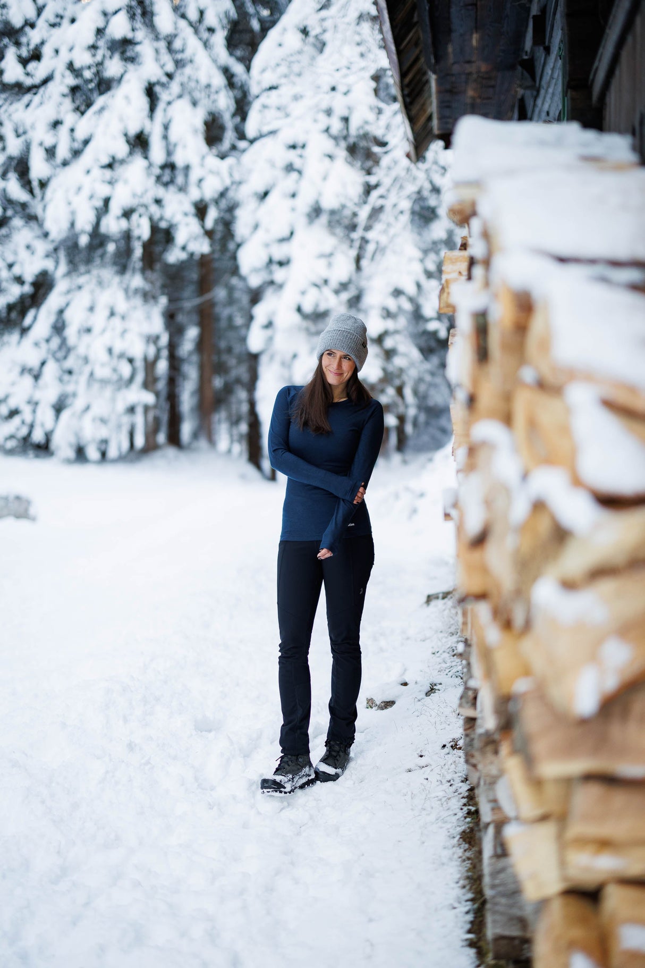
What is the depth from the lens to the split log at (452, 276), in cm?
298.4
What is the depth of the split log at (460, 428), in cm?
270.3
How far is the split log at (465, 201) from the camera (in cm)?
197.5
